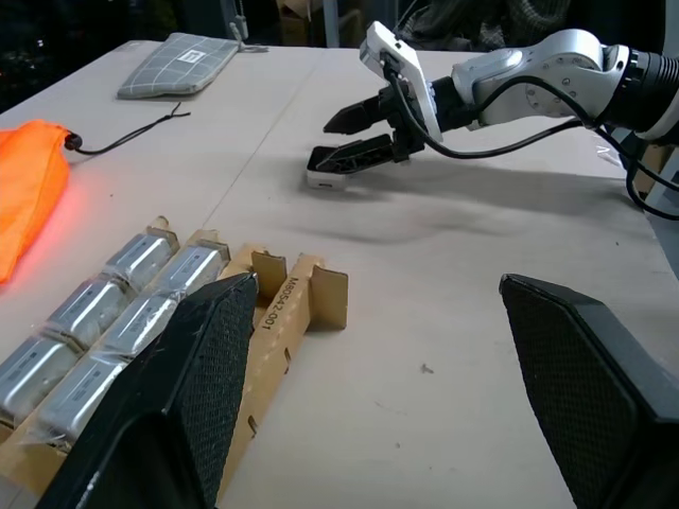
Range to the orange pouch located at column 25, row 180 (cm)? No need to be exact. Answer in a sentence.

The range from the camera to the orange pouch located at column 25, row 180 is 37 centimetres.

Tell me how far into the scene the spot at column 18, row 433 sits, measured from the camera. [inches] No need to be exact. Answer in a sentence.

The camera sees the spot at column 18, row 433 at a depth of 8 inches.

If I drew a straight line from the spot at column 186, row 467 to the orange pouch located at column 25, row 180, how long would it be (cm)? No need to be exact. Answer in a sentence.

Measured point to point, the spot at column 186, row 467 and the orange pouch located at column 25, row 180 are 41 centimetres apart.

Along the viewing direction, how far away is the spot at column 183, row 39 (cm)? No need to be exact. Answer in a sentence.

From where the picture was taken, the spot at column 183, row 39 is about 67 centimetres away.

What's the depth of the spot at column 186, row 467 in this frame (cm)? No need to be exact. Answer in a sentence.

The camera is separated from the spot at column 186, row 467 by 6 centimetres.

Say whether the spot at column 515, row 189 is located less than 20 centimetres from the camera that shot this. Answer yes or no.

No

